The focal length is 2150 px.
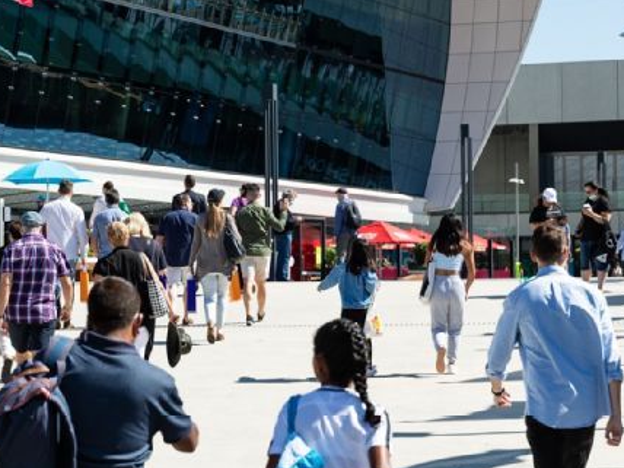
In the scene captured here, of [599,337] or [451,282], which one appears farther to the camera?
[451,282]

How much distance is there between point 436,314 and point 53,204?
522 centimetres

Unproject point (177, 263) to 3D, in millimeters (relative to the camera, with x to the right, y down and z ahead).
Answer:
(-1523, 329, 24208)

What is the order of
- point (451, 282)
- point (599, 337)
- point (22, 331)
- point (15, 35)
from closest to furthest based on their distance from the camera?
point (599, 337)
point (22, 331)
point (451, 282)
point (15, 35)

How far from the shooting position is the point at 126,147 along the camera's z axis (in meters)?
61.9

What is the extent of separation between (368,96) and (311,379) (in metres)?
57.5

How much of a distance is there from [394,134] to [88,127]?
20018 mm

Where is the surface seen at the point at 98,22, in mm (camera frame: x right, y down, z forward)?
(-6040, -5978, 60479)

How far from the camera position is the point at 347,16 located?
241 ft

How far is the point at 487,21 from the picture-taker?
7930cm

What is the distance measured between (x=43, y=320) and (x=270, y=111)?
108 ft

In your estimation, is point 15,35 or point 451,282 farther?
point 15,35

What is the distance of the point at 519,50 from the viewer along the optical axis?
79.9 metres

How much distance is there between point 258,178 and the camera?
70085 mm

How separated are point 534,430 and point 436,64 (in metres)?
70.3

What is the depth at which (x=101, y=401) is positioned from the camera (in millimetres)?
6887

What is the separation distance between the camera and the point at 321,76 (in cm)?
7278

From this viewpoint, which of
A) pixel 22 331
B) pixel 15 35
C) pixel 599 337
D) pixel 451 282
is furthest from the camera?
pixel 15 35

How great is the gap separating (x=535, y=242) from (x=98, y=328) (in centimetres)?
412

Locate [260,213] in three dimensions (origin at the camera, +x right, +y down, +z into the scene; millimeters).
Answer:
(-596, -235, 24680)

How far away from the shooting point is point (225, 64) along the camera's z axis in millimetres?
66937

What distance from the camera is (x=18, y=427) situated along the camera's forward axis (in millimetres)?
6767
